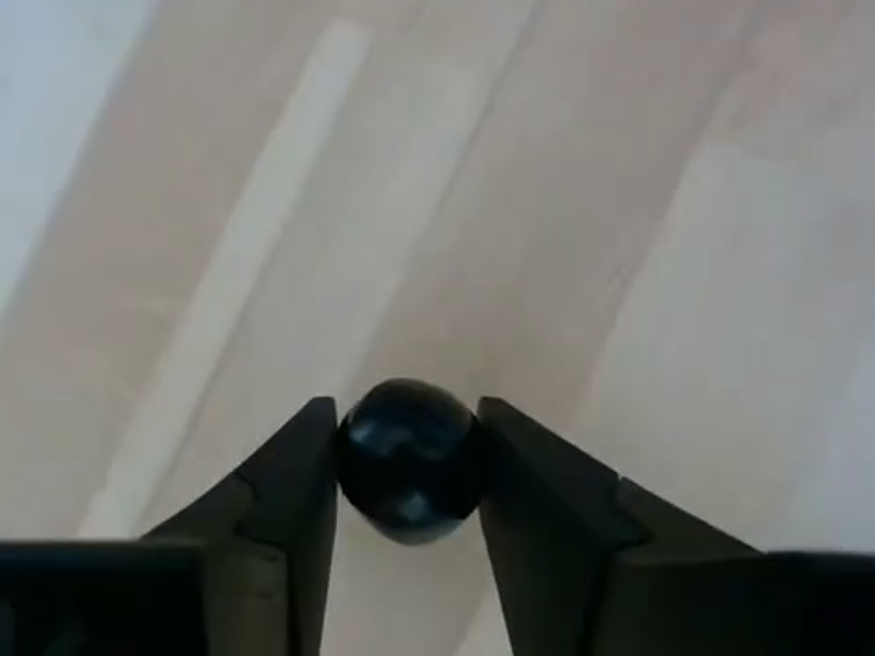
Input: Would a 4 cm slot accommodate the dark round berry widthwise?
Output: yes
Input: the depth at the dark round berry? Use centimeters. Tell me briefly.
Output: From the lens, the dark round berry is about 8.7 cm away.
